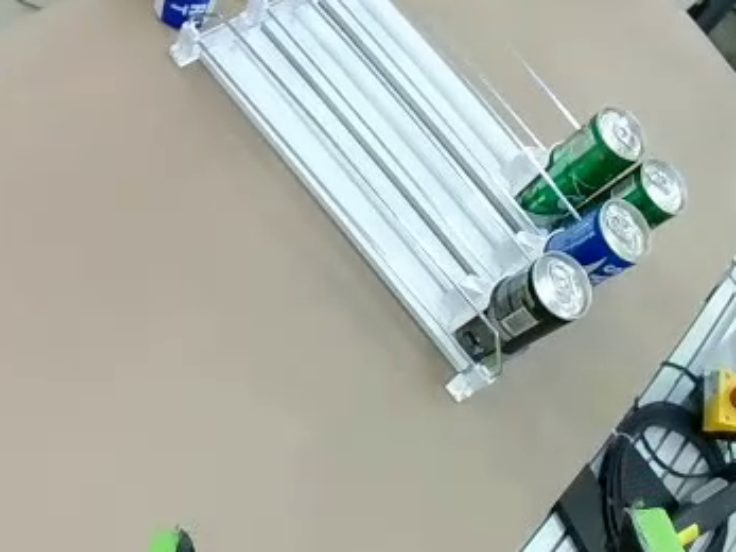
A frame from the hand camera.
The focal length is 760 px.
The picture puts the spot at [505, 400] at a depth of 63 centimeters.
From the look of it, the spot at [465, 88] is 74 centimeters from the camera.
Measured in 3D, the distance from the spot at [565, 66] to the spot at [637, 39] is 17 centimeters.
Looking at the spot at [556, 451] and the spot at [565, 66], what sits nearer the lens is the spot at [556, 451].
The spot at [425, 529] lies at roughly 56 centimeters from the camera.
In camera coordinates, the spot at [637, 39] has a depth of 92 centimeters.
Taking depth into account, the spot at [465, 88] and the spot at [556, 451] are 36 centimeters apart.
